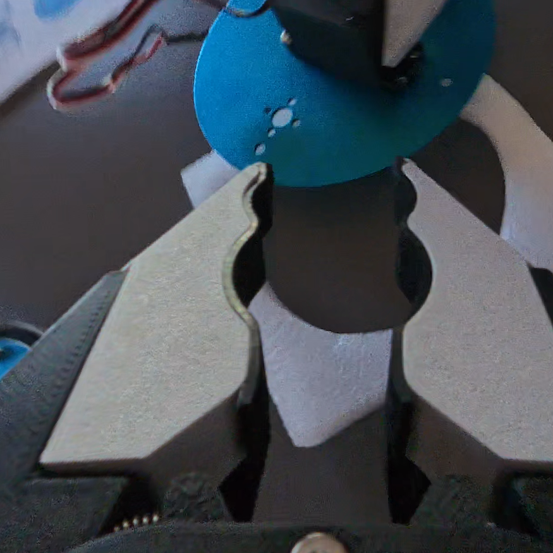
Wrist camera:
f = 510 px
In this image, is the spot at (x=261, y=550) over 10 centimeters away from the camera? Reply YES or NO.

NO

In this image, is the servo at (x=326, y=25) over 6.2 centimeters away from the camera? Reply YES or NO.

YES

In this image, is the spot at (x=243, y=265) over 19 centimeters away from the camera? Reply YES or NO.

NO

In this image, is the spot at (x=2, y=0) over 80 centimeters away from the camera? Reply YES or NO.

NO

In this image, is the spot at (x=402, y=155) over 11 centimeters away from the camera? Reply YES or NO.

YES

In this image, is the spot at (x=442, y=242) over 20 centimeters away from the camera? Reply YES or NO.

NO

